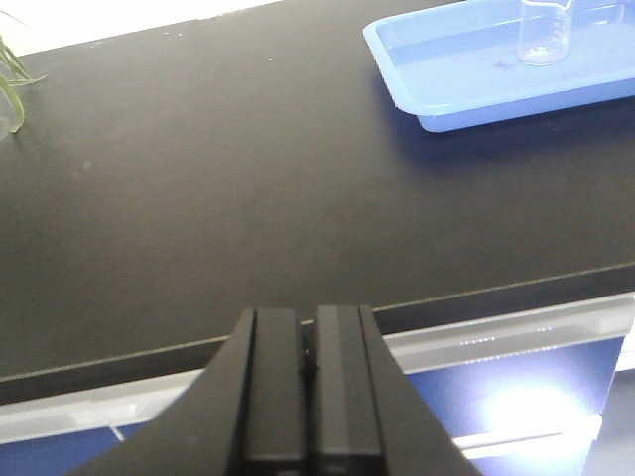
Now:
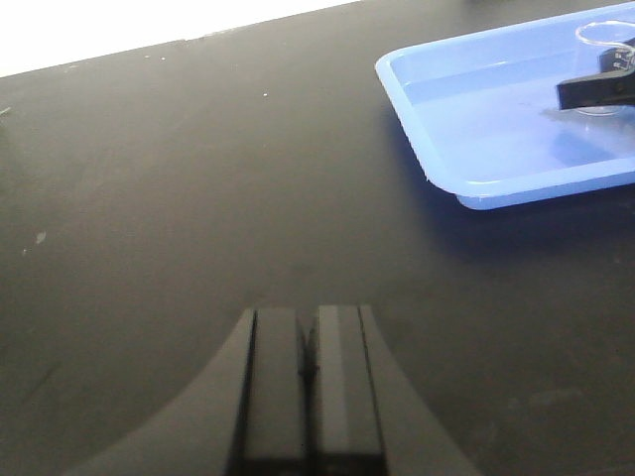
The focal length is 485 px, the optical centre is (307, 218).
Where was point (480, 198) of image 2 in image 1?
[434, 116]
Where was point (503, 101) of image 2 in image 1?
[467, 58]
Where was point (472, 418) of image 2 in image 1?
[416, 250]
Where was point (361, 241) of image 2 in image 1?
[346, 155]
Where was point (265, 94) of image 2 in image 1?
[270, 59]
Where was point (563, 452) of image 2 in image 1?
[475, 263]
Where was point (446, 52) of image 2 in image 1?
[423, 20]
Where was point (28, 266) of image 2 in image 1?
[81, 182]
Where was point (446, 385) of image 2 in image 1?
[401, 234]
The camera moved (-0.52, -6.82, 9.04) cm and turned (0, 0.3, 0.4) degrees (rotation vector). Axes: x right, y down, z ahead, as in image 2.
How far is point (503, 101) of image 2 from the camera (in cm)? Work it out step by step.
Match in image 1: (467, 58)
Lens distortion: small
Corrected for the turn = (467, 58) rotated by (0, -0.3, -0.4) degrees = (463, 57)
Shift in y = 57 - 101 = -44 px
Pixels from centre = 57 - 218 = -161 px
Depth = (focal length × move down - pixels from centre × move ahead) / shift = (485 × (-6.82) - (-161) × 9.04) / (-44) = (-3307.7 - (-1455.44)) / (-44) = -1852.26 / (-44) = 42.1 cm
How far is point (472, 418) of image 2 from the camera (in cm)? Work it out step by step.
Match in image 1: (416, 250)
Lens distortion: small
Corrected for the turn = (416, 250) rotated by (0, -0.3, -0.4) degrees = (414, 249)
Shift in y = 249 - 418 = -169 px
Pixels from centre = 249 - 218 = 31 px
Depth = (focal length × move down - pixels from centre × move ahead) / shift = (485 × (-6.82) - 31 × 9.04) / (-169) = (-3307.7 - 280.24) / (-169) = -3587.94 / (-169) = 21.2 cm
